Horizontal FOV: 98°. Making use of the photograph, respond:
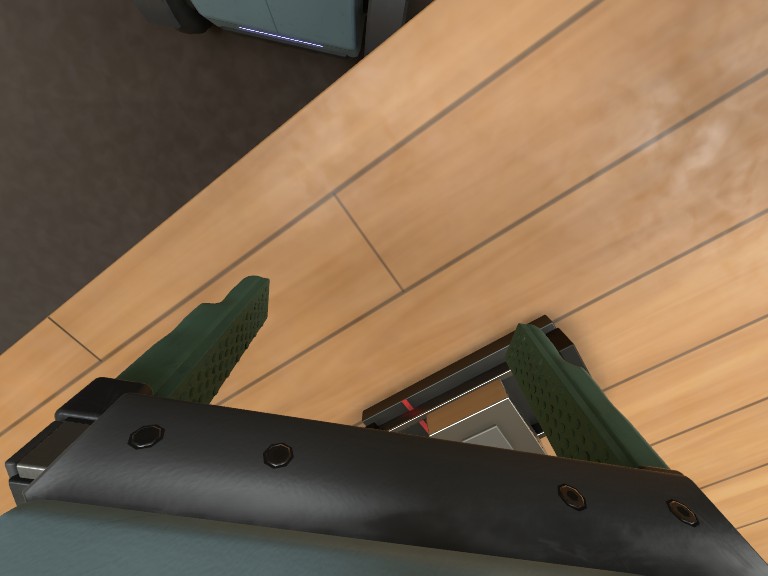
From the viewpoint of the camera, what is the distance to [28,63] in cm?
93.6

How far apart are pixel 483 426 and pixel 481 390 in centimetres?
3.5

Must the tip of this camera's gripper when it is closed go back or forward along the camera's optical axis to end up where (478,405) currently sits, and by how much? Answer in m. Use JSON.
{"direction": "forward", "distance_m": 0.183}

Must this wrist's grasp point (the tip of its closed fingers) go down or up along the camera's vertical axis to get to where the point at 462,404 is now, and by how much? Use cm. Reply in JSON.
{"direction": "down", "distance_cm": 10.6}

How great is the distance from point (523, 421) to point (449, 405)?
73mm

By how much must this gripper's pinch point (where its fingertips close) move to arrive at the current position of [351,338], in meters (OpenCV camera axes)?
(-0.040, 0.041, 0.219)

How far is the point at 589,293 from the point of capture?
349 mm

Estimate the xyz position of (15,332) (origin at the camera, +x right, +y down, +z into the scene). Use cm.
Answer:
(-140.3, 16.9, 128.0)

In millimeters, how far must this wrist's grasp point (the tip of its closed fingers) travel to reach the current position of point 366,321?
213

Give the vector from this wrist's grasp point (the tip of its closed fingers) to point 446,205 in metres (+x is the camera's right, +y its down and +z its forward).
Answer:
(0.054, -0.091, 0.162)

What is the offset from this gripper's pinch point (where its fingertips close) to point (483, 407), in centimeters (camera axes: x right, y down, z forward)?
(9.4, 10.3, 17.8)

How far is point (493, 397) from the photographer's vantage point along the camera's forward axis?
0.332 metres

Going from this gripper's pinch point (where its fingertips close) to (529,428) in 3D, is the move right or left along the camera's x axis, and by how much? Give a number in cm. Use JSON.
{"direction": "right", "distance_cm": 14.3}

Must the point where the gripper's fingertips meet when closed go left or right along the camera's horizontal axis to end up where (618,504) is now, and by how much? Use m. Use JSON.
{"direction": "right", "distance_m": 0.037}

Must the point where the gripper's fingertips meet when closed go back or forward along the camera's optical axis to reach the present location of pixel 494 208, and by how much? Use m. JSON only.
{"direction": "forward", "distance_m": 0.162}

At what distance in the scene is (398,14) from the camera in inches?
24.44

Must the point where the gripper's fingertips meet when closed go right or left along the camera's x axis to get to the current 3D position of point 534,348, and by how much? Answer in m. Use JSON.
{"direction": "right", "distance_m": 0.056}

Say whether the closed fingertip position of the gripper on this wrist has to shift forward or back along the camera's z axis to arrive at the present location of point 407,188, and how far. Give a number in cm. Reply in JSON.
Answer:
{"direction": "forward", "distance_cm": 15.6}

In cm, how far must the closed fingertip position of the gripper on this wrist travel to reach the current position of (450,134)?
20.8

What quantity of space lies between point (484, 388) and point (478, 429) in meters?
0.041
